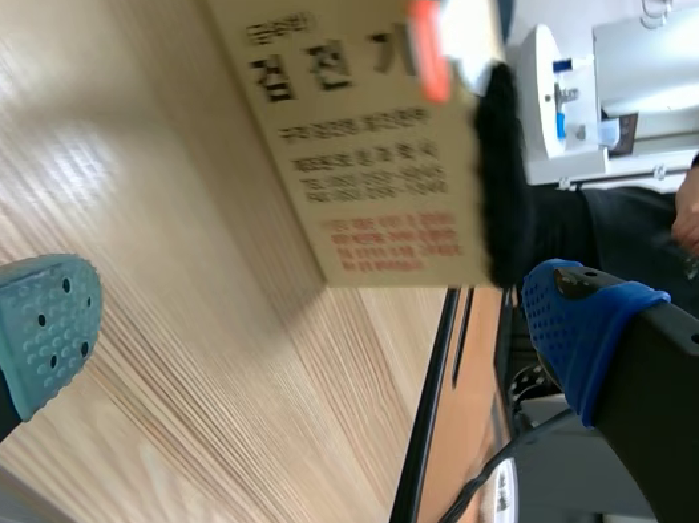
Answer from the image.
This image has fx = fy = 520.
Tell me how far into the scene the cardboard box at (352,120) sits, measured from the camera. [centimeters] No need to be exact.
23cm

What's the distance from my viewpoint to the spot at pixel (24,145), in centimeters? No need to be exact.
15cm

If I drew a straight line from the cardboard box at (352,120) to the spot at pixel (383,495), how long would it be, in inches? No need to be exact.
11in

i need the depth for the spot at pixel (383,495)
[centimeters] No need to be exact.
38cm

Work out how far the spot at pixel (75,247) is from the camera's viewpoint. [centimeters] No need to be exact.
16cm

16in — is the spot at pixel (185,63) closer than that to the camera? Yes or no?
Yes

